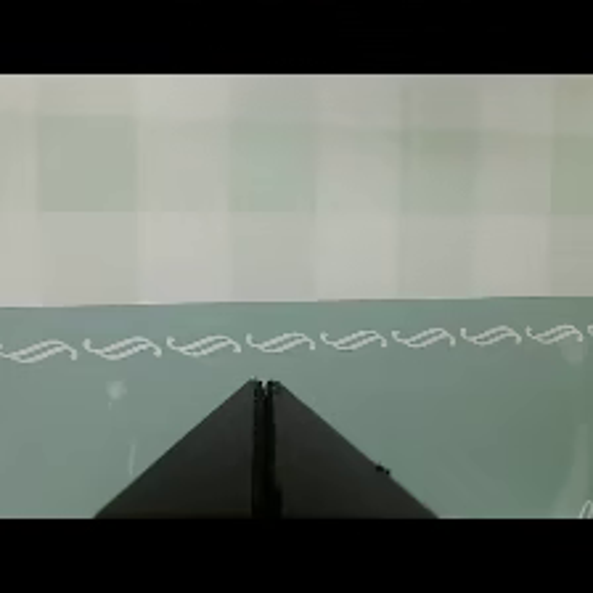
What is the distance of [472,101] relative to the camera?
0.299m

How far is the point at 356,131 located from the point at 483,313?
0.351ft

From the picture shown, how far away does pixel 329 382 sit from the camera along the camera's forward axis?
294 mm

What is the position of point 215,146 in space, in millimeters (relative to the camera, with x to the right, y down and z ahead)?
(-26, -69, 275)

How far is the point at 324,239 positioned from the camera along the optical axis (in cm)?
28.9

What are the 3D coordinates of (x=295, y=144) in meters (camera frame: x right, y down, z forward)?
(0.008, -0.072, 0.282)

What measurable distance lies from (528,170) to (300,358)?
14.4 cm

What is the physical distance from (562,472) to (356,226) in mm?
168

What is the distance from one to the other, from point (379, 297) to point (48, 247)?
148 mm

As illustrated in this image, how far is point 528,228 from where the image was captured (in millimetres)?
311

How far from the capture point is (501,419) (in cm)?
31.5

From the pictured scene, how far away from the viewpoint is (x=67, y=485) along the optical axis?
0.272 meters

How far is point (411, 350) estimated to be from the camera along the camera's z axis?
0.302 m

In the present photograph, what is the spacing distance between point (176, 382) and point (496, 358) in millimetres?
156

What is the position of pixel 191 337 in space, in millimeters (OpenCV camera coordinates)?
(-37, 13, 279)

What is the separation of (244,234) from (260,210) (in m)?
0.013

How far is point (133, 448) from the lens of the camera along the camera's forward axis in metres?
0.276

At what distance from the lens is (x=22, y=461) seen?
0.267 metres
